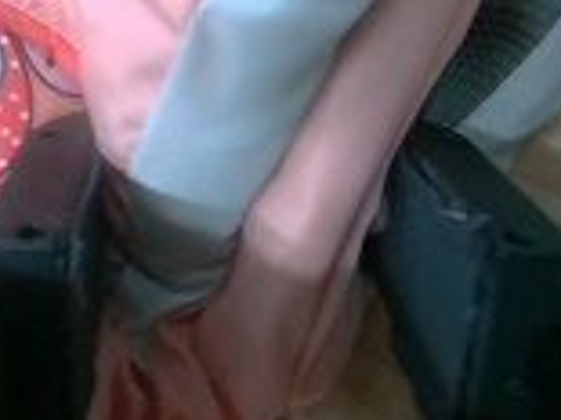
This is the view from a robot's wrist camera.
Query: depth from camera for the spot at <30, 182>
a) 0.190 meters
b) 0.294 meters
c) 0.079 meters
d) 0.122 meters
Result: c
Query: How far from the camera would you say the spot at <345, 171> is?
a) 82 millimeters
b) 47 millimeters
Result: a
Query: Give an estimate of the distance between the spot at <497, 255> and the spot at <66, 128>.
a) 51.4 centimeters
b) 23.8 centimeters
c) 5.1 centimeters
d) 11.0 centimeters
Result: c
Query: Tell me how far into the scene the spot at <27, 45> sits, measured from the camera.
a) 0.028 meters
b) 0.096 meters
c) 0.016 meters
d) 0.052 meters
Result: b
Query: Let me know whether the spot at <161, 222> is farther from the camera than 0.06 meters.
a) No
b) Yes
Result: b
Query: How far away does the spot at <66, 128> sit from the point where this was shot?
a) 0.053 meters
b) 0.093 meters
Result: b
